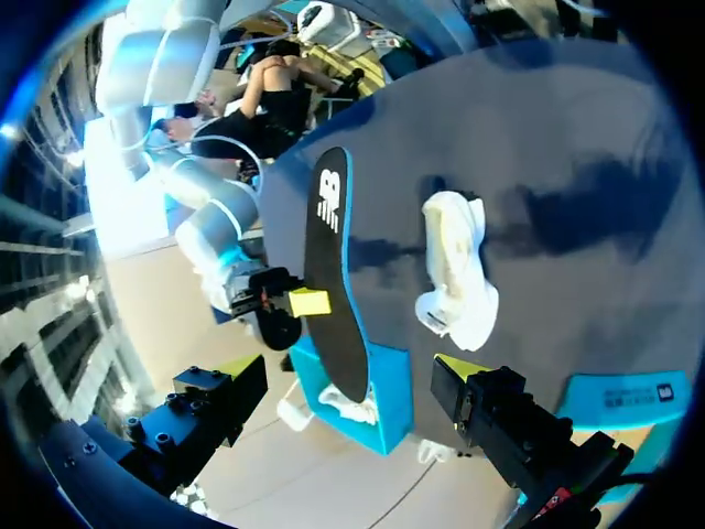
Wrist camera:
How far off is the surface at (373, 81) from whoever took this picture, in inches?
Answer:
Measured from the camera, the surface at (373, 81) is 46.8 in away.
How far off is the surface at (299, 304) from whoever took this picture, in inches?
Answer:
Measured from the camera, the surface at (299, 304) is 8.8 in away.
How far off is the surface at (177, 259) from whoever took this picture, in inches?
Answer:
Measured from the camera, the surface at (177, 259) is 66.3 in away.
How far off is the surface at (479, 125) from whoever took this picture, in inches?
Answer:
Measured from the camera, the surface at (479, 125) is 12.2 in away.
